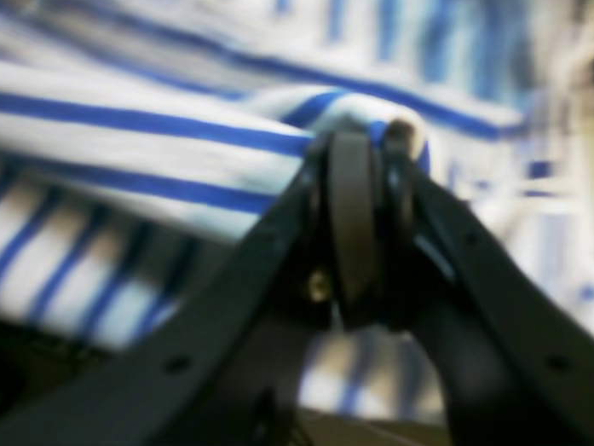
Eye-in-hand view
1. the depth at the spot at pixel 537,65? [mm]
approx. 160 millimeters
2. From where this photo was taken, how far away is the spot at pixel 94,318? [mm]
approx. 168 millimeters
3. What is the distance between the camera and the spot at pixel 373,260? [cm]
approx. 10 centimeters
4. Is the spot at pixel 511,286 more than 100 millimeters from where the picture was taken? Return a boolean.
false
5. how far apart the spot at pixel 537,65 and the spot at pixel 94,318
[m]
approx. 0.18 meters
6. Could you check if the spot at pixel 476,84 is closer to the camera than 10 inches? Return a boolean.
true
